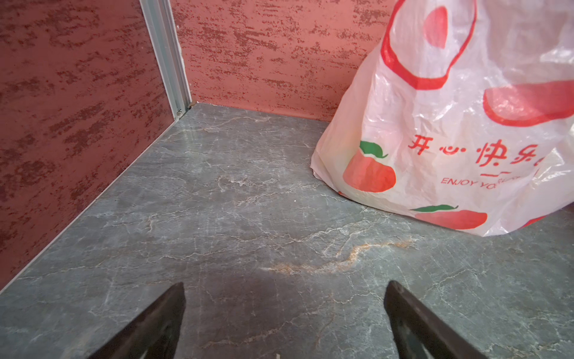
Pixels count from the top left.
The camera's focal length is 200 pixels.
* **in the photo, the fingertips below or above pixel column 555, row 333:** Above
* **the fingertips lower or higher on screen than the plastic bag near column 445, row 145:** Lower
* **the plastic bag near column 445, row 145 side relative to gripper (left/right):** Right
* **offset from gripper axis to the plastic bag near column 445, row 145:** 11.6 cm to the right and 4.2 cm up
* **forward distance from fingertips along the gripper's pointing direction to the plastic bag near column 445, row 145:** 7.7 cm
